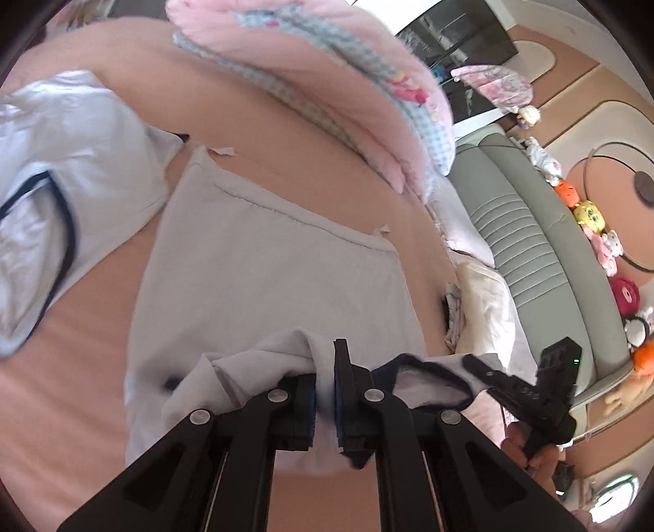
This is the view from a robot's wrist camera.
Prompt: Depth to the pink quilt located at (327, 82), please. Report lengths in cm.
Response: 44.2 centimetres

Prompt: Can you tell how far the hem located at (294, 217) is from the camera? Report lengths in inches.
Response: 13.0 inches

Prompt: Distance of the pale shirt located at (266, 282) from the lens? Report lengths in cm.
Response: 25.0 centimetres

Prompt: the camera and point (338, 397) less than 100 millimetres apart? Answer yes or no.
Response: Yes

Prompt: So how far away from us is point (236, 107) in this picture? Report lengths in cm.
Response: 38.3 centimetres

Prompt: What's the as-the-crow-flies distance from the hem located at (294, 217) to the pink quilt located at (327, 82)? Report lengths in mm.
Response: 382 millimetres

